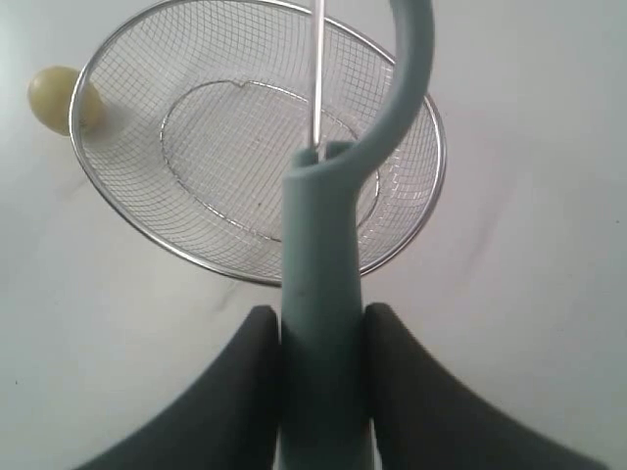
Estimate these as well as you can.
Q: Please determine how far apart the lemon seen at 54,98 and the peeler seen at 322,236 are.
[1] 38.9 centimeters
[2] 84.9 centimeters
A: [1]
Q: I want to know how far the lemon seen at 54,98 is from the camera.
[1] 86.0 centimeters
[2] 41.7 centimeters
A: [2]
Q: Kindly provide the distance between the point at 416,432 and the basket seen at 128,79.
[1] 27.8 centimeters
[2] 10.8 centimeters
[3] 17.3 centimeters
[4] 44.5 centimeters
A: [4]
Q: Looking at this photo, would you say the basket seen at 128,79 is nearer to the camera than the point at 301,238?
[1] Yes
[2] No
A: [2]
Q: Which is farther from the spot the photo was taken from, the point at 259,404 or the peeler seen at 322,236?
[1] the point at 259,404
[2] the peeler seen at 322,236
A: [2]
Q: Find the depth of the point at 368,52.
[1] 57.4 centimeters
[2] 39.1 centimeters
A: [2]
